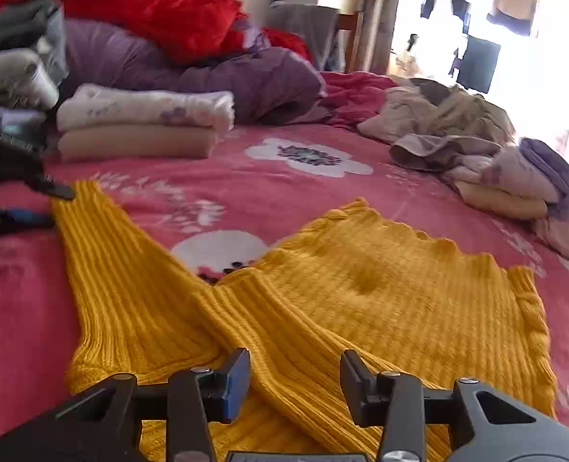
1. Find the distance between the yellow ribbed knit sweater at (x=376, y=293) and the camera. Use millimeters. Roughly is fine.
289
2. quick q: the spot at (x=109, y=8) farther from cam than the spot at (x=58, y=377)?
Yes.
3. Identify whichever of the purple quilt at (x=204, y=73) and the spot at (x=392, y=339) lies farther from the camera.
purple quilt at (x=204, y=73)
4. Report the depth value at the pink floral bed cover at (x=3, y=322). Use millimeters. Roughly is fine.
193
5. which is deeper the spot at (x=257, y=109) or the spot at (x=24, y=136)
spot at (x=257, y=109)
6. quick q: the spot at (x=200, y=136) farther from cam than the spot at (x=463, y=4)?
No.
